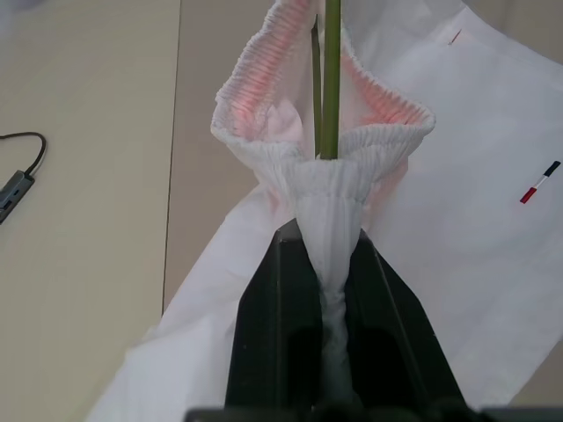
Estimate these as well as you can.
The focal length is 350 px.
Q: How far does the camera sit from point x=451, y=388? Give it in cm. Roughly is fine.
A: roughly 6 cm
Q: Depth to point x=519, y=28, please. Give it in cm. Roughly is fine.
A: roughly 28 cm
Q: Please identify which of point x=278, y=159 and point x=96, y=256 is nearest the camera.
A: point x=278, y=159
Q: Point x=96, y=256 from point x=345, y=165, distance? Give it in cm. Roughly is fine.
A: roughly 32 cm
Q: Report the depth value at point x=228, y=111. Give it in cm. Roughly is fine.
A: roughly 13 cm
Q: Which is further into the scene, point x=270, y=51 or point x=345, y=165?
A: point x=270, y=51
